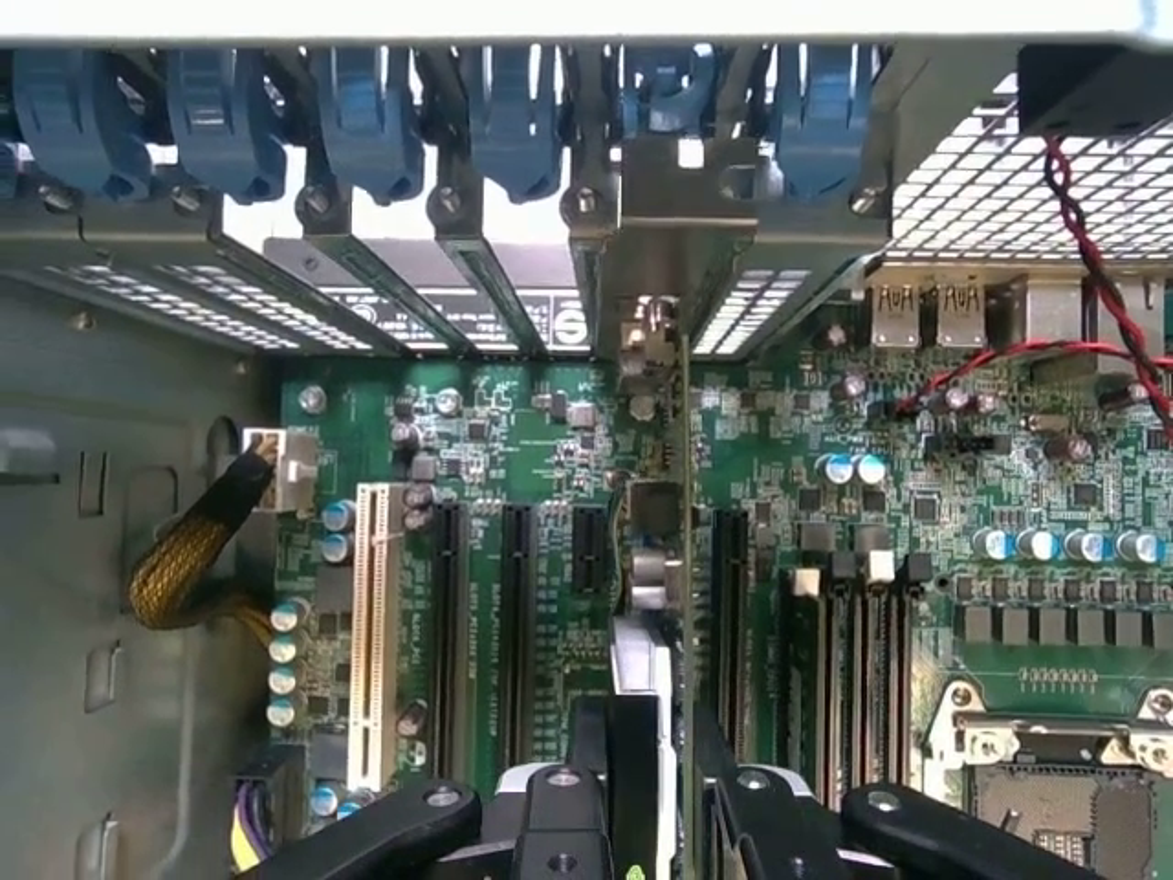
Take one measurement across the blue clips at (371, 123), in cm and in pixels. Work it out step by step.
Physical size: about 1.2 cm
Edges: (326, 131), (414, 117)
Size in the image = sqrt((414 - 326)^2 + (131 - 117)^2) = 89 px
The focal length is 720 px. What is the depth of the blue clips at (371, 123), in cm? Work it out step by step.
Depth = focal length * physical size / size in the image = 720 * 1.2 / 89 = 9.7 cm
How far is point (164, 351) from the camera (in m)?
0.176
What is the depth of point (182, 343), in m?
0.183
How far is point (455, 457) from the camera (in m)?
0.217
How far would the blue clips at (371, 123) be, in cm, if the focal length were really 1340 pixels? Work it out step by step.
Depth = focal length * physical size / size in the image = 1340 * 1.2 / 89 = 18.1 cm
